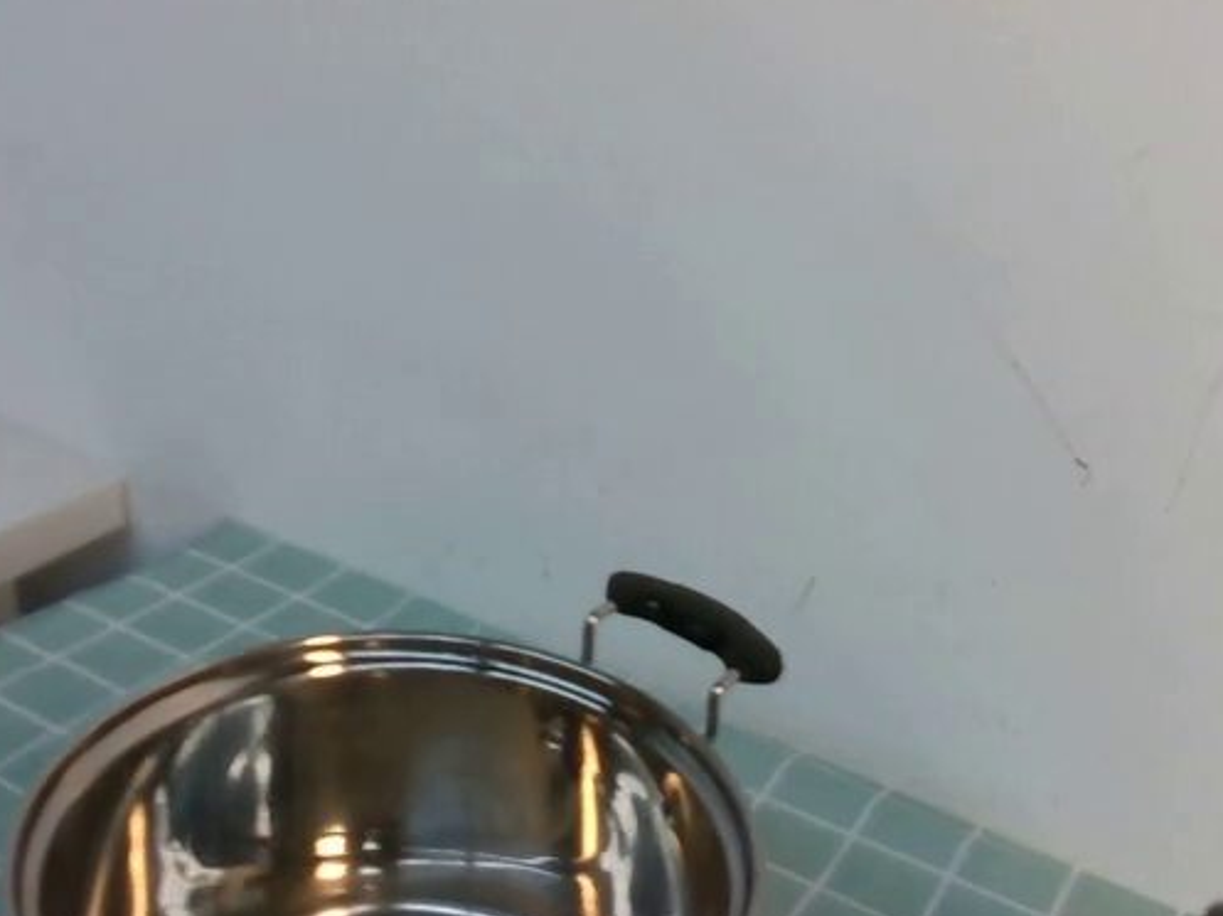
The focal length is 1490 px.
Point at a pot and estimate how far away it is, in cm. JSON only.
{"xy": [367, 897], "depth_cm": 59.7}
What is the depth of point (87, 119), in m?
0.809
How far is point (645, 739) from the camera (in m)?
0.571
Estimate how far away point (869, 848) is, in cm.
71.3
